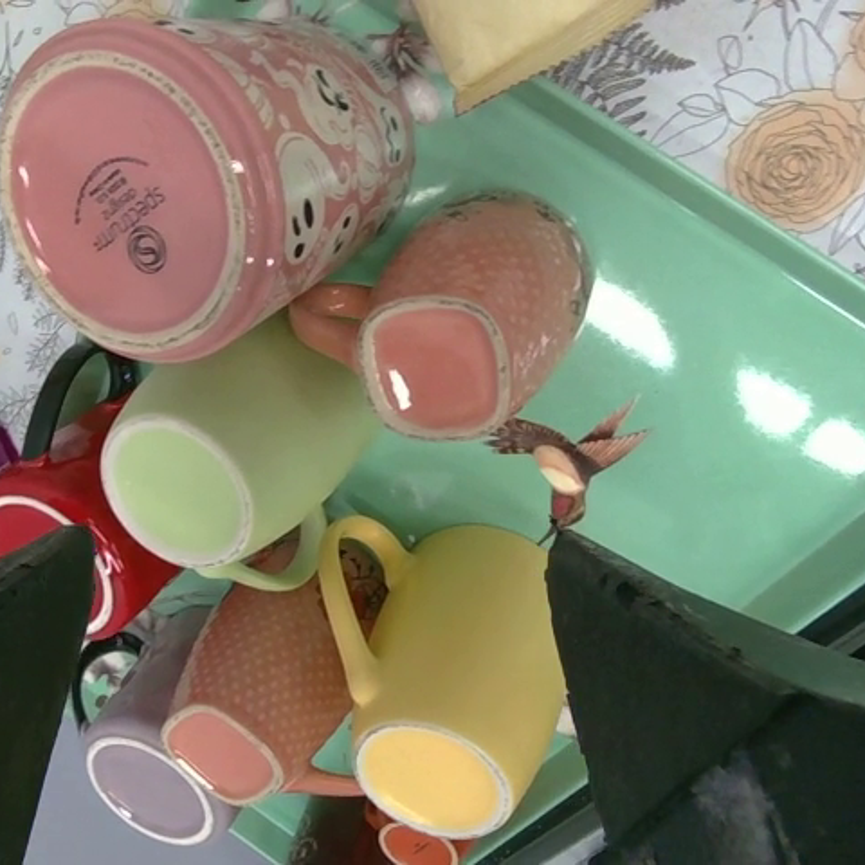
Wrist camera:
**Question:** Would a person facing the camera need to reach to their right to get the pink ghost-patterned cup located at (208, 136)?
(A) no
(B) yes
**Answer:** (B)

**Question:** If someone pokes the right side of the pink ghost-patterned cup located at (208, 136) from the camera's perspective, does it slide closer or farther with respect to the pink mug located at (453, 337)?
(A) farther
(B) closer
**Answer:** (A)

